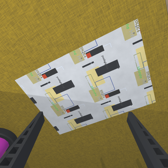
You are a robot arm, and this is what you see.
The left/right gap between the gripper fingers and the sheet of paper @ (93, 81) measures 0.7 inches to the right.
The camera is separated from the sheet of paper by 10.0 inches.
